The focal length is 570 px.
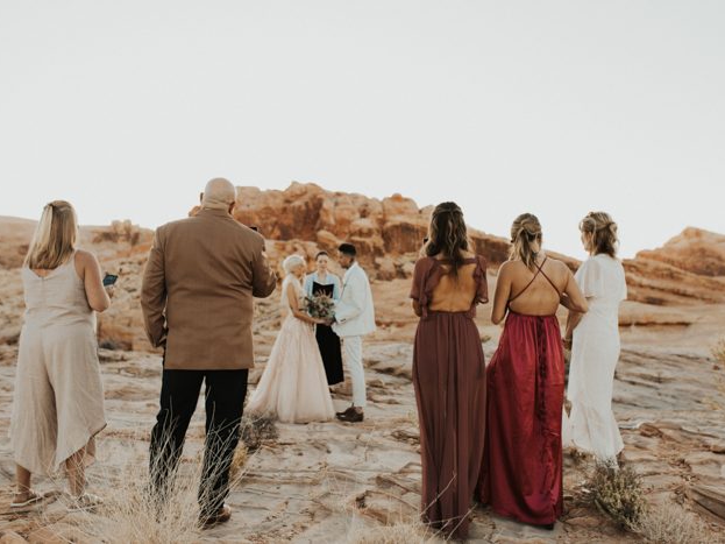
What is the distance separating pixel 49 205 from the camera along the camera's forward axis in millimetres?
3853

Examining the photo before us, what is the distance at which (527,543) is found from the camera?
378 centimetres

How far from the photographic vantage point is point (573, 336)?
5.16m

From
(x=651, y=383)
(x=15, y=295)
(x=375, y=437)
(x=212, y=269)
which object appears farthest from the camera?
(x=15, y=295)

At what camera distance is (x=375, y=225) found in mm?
46001

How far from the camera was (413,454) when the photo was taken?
19.9 ft

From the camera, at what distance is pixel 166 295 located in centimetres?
384

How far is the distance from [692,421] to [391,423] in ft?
14.8

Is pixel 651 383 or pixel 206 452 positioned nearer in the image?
pixel 206 452

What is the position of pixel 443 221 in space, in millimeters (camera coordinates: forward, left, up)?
(4008, -569, 349)

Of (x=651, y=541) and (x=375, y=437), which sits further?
(x=375, y=437)

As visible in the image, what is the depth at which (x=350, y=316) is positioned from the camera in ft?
26.1

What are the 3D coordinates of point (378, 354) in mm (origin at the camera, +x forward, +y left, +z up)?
(13383, -379, -1927)

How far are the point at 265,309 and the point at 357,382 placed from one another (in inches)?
742

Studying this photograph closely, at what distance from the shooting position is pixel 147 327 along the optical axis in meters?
3.79

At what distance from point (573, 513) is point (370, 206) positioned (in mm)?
44955

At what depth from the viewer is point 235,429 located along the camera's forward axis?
3821mm

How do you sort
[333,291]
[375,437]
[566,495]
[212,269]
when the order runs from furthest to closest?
[333,291] > [375,437] > [566,495] > [212,269]

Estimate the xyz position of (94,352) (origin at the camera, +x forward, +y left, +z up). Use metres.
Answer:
(4.09, 1.91, -0.57)

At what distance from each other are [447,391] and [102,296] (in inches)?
97.6

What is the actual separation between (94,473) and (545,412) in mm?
3699

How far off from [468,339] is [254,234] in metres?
1.66

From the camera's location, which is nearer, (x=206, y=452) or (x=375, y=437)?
(x=206, y=452)
